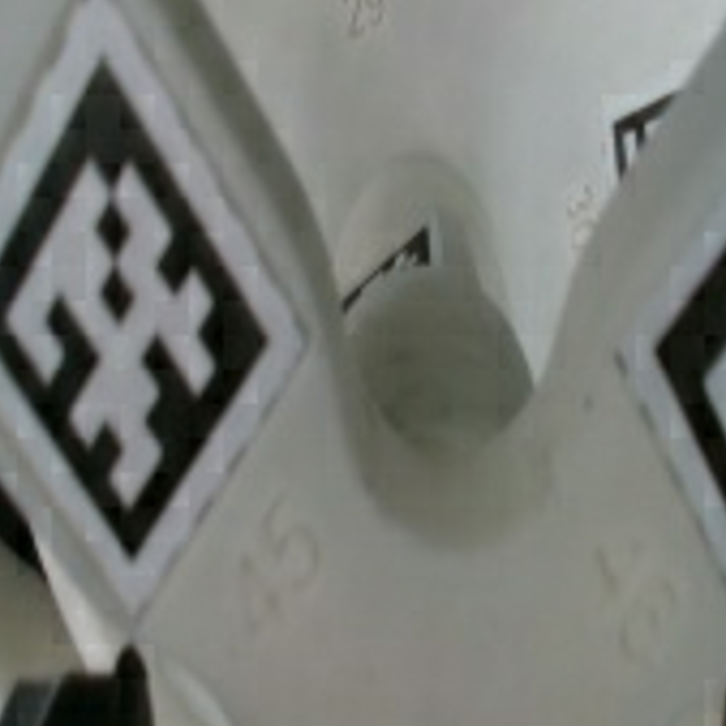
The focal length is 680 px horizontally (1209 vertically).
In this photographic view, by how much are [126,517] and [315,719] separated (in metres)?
0.02

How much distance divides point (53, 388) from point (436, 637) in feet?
0.13

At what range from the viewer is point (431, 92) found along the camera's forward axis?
0.17 m

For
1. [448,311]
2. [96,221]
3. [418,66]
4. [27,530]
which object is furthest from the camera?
[27,530]

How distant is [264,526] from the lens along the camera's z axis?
0.07m

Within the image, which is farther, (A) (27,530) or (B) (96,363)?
(A) (27,530)

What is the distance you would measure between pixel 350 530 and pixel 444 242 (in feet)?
0.17

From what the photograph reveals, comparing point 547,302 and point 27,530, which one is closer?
point 547,302

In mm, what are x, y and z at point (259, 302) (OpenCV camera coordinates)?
(-9, -3, 61)

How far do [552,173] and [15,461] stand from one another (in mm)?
133

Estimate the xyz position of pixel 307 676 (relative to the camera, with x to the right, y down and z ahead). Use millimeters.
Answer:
(-5, 17, 67)

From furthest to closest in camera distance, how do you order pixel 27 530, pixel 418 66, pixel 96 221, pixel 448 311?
pixel 27 530 → pixel 418 66 → pixel 448 311 → pixel 96 221

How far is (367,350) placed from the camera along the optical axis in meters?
0.10

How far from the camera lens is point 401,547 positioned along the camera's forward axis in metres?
0.07

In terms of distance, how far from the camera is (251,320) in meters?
0.06

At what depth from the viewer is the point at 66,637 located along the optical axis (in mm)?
198

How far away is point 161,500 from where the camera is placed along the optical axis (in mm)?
62

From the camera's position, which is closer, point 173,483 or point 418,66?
point 173,483

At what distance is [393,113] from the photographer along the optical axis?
16.7 cm

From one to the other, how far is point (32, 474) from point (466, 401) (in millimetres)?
53

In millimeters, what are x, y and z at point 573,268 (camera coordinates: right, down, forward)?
(54, -14, 172)

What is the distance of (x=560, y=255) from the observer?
0.562 feet

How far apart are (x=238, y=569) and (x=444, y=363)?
4.3 cm
